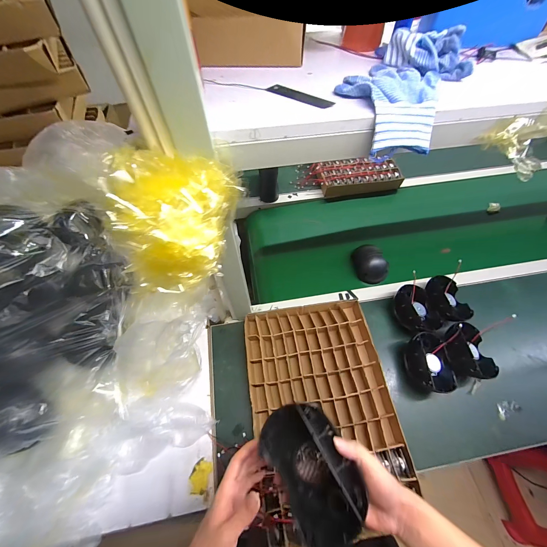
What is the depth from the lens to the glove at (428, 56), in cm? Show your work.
Edges: (385, 65), (471, 60)
Actual size across the view ≈ 12.7 cm
Apparent size = √((471 − 385)² + (65 − 60)²) = 86 px
Focal length ≈ 250 px
Depth = focal length × actual size / apparent size = 250 × 12.7 / 86 = 36.9 cm
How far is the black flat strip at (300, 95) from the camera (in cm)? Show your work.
Edges: (269, 87), (331, 107)
Actual size across the view ≈ 8.9 cm
Apparent size = √((331 − 269)² + (107 − 87)²) = 65 px
Depth = focal length × actual size / apparent size = 250 × 8.9 / 65 = 34.2 cm
